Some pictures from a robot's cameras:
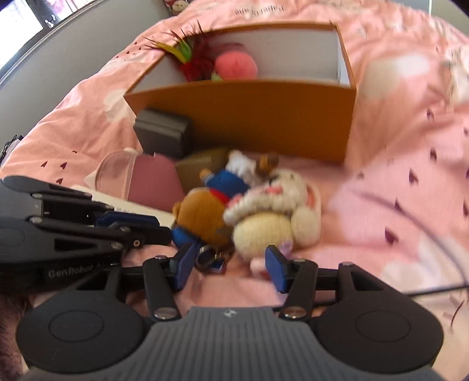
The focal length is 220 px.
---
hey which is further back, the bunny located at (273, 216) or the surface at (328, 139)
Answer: the surface at (328, 139)
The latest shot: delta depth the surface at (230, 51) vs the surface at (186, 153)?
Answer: around 5.7 centimeters
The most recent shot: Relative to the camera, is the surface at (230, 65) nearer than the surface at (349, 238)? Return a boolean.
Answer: false
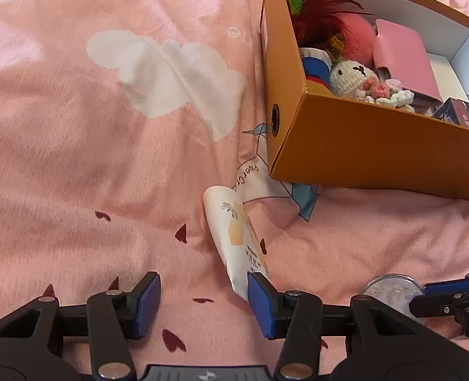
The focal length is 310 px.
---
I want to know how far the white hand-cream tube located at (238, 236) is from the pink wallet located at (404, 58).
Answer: around 27.3 centimeters
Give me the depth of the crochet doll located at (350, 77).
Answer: around 27.6 centimeters
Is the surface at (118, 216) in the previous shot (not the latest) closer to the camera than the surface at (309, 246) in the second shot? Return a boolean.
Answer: true
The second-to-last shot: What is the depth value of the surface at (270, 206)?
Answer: around 18.4 centimeters
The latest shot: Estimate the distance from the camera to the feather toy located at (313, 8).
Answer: around 27.1 centimeters
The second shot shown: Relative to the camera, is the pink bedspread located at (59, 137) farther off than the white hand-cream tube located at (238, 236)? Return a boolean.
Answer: false
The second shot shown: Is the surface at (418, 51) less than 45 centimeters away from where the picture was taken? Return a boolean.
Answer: true
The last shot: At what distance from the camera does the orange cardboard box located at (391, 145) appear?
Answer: around 21.7 centimeters
